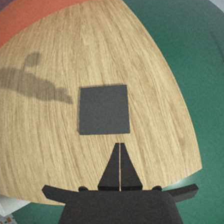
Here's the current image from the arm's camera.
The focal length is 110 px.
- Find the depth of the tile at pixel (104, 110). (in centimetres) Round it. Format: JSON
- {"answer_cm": 20}
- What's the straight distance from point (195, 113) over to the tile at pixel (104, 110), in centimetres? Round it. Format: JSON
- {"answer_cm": 106}
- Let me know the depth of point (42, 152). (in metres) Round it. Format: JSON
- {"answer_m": 0.21}
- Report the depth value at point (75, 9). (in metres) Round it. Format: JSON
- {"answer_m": 0.32}
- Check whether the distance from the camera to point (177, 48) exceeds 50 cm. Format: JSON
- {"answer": true}
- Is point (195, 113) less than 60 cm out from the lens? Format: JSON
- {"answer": false}
